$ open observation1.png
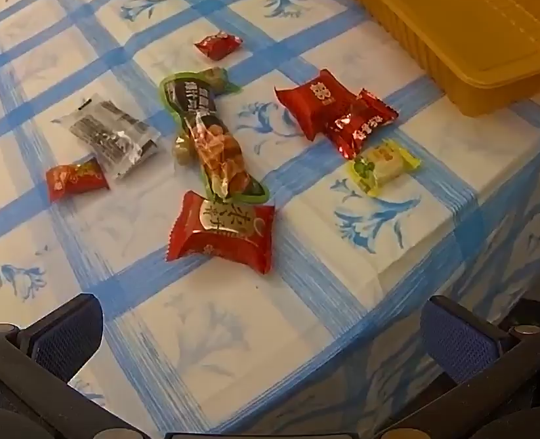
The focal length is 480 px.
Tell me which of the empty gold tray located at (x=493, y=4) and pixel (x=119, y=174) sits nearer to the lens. pixel (x=119, y=174)
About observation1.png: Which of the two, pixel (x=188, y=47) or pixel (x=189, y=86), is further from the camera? pixel (x=188, y=47)
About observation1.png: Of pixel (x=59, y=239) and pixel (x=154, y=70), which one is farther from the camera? pixel (x=154, y=70)
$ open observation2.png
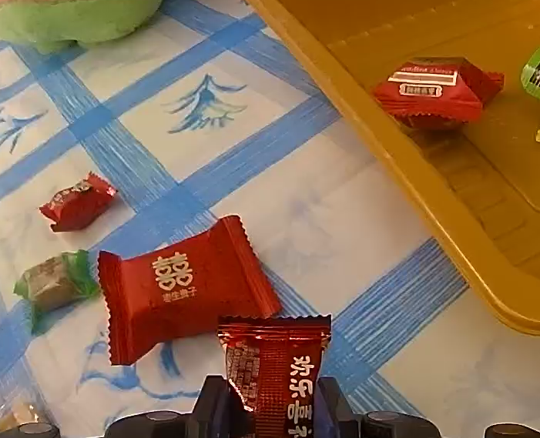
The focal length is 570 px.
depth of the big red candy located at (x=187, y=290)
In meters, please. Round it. 0.21m
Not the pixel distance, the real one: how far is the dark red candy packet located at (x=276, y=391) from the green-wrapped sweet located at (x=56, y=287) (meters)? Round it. 0.15m
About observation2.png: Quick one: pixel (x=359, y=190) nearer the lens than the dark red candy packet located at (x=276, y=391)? no
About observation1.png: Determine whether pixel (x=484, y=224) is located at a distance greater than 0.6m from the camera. no
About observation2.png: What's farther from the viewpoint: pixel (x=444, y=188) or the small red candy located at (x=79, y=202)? the small red candy located at (x=79, y=202)
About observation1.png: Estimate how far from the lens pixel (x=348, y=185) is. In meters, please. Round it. 0.33m
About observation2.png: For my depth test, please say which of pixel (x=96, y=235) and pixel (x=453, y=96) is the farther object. pixel (x=96, y=235)
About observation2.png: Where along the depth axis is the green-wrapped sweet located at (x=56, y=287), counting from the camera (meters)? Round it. 0.25m
